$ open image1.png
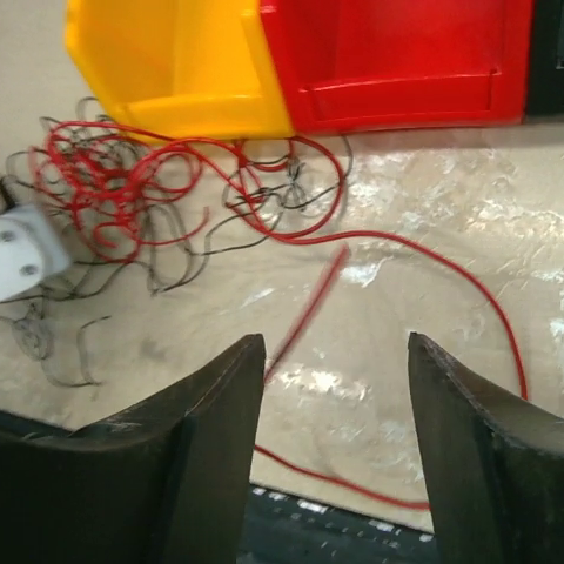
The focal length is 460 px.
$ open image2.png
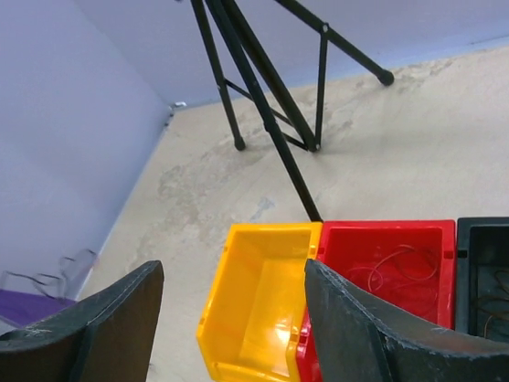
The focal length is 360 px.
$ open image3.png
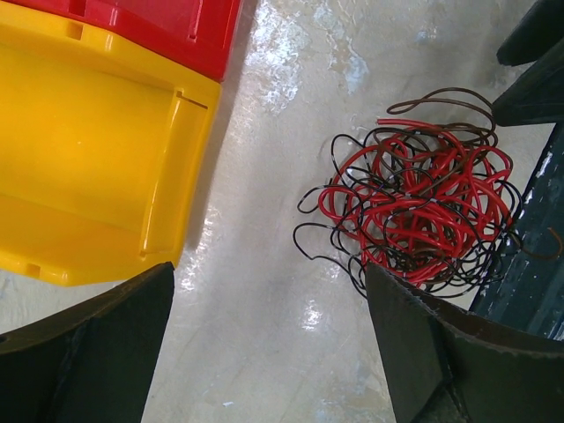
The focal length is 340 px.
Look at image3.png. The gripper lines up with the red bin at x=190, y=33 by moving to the left.
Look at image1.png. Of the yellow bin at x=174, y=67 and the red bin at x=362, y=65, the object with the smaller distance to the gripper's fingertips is the red bin.
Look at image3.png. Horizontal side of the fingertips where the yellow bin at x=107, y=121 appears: left
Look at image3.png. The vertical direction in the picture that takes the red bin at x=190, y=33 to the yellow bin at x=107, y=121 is down.
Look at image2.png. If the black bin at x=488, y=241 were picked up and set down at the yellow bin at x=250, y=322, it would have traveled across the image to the left.
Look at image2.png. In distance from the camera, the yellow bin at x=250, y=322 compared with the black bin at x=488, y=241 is farther.
